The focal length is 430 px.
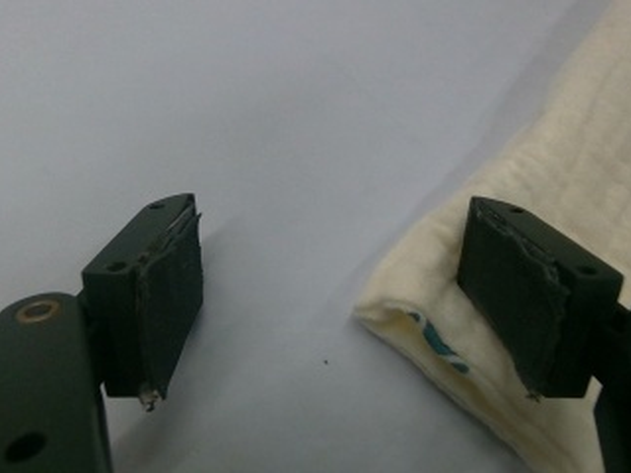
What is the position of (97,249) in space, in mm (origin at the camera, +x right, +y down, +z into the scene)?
(-55, 3, 106)

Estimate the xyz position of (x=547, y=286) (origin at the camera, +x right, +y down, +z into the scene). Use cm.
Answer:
(3.7, 0.8, 7.0)

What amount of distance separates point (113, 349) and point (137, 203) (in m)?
0.06

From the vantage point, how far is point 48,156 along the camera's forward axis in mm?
118

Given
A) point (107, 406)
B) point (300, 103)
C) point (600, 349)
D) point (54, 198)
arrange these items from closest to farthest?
point (600, 349) → point (107, 406) → point (54, 198) → point (300, 103)

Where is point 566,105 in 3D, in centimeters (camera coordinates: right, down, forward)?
(7.3, -3.8, 12.6)

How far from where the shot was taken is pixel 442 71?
0.14m

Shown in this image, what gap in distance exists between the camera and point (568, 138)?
0.384 feet

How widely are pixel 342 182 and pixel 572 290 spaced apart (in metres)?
0.07

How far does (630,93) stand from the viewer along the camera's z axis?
0.13 meters

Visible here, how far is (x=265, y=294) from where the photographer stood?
104 millimetres

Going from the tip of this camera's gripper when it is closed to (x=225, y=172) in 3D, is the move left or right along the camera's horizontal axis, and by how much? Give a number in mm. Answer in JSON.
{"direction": "left", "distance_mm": 32}

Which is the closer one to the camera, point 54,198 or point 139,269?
point 139,269

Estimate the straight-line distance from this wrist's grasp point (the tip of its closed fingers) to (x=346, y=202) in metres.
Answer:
0.01

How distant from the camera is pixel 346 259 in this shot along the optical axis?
0.11 meters

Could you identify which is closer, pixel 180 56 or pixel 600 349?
pixel 600 349

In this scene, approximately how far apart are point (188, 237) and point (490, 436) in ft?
0.23

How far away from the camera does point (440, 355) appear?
0.09 meters

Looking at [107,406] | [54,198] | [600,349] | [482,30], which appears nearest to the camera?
[600,349]

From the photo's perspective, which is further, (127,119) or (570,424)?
(127,119)

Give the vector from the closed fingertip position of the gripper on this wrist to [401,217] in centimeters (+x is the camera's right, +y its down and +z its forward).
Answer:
(1.6, -0.7, 0.4)

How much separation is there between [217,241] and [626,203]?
0.10m

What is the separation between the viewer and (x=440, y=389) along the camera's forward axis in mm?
92

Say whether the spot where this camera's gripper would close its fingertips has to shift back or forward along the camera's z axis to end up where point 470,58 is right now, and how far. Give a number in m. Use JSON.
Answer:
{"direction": "forward", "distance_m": 0.035}

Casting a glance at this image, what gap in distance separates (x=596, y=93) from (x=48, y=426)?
0.509ft

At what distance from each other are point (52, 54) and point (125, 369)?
0.393 ft

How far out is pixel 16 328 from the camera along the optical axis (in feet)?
0.20
